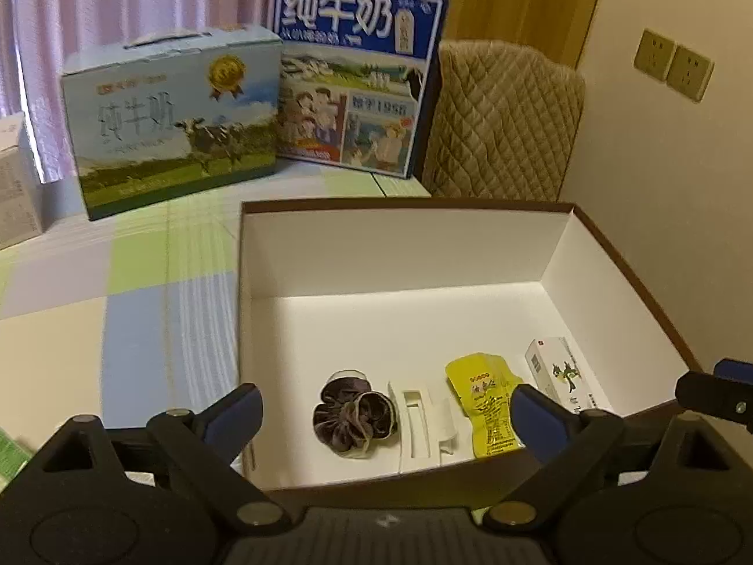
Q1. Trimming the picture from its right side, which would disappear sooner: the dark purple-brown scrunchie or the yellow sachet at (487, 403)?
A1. The yellow sachet

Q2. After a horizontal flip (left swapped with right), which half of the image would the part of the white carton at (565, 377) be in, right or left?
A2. Left

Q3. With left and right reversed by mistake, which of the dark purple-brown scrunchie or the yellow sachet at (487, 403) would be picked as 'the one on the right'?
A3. The dark purple-brown scrunchie

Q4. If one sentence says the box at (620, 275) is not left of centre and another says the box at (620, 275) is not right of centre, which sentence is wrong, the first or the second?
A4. The second

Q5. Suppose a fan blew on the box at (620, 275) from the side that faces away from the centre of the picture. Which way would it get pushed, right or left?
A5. Left

